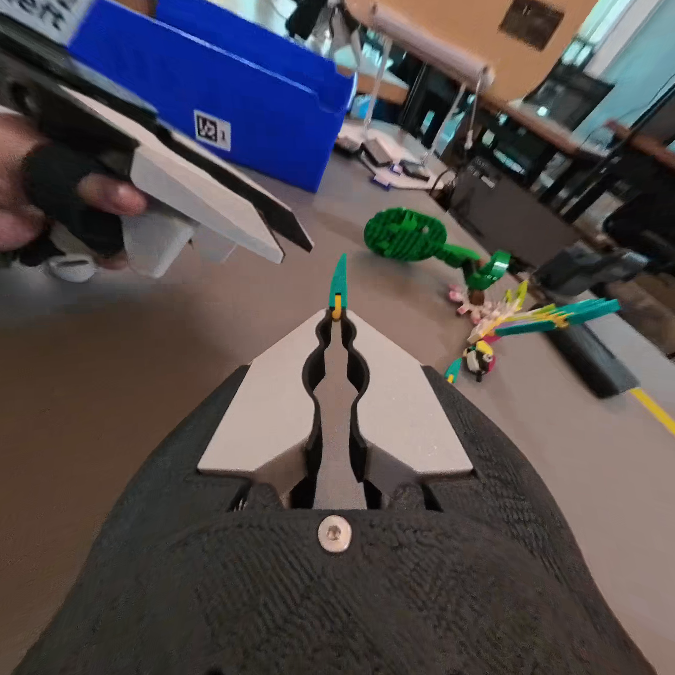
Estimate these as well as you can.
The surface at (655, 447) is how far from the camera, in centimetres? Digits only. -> 29.8
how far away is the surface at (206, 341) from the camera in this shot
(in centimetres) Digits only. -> 20.3
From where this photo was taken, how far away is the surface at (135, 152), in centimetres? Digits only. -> 10.8
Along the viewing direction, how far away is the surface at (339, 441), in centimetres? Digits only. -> 19.1
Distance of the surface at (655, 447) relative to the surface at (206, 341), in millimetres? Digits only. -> 453
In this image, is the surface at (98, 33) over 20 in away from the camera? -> no
